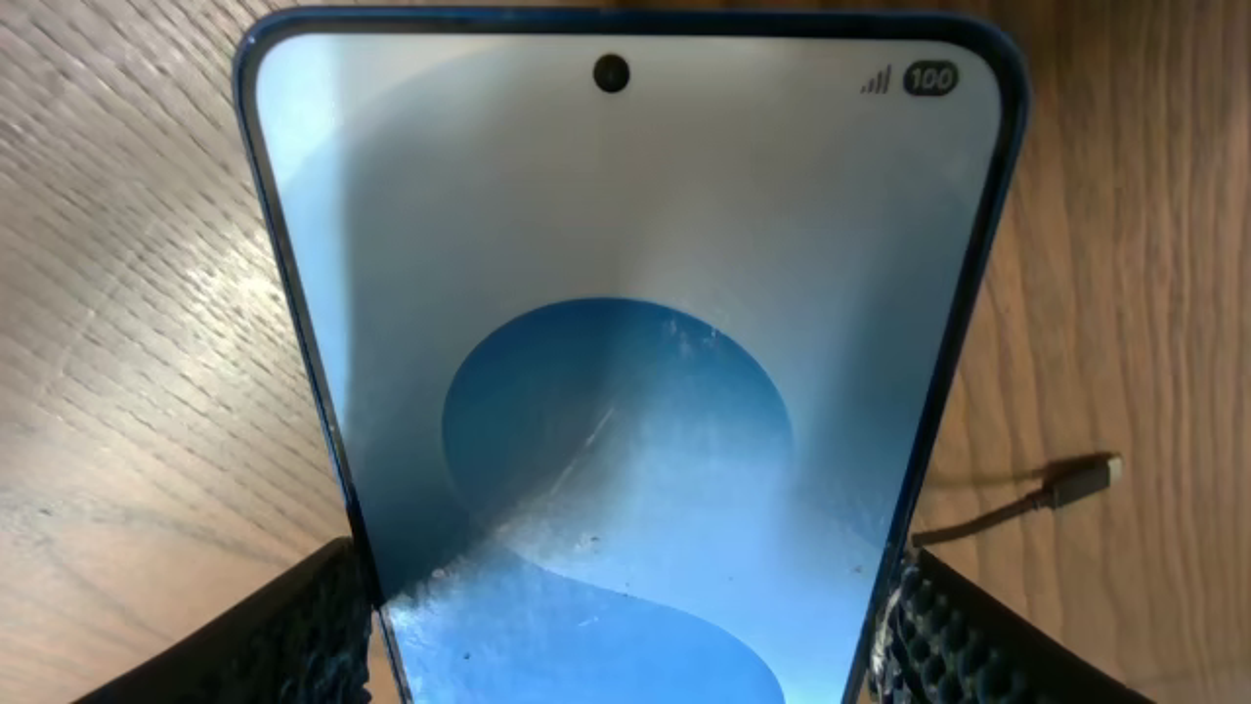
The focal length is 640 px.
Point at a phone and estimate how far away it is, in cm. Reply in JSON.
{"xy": [632, 218], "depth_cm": 6.4}
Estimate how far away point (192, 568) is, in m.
0.210
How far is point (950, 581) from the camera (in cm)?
7.9
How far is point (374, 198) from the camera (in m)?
0.064
